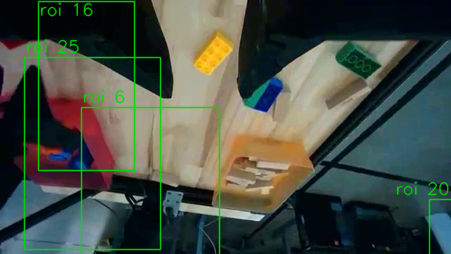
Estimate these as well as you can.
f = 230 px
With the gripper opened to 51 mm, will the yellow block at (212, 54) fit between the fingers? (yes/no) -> yes
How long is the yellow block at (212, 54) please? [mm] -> 68 mm
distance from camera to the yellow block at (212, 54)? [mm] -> 354 mm
